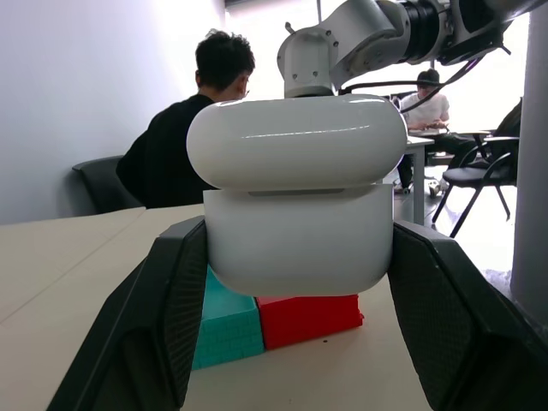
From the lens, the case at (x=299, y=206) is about 8.5 cm away.
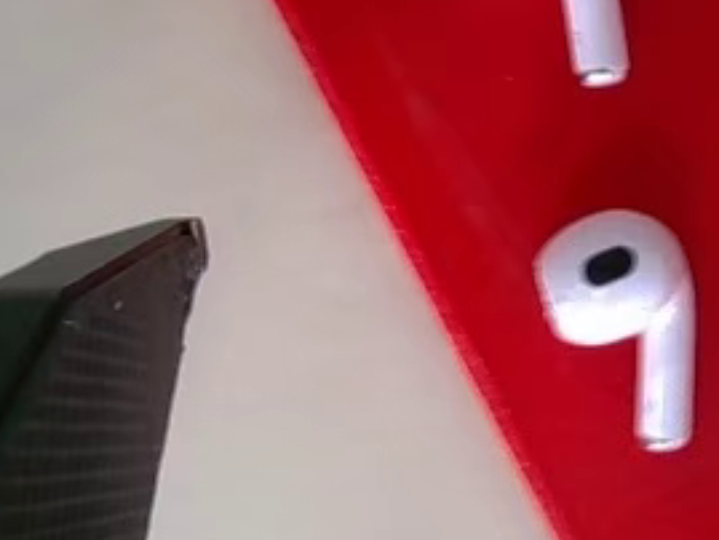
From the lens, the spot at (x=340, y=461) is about 15.6 cm away.
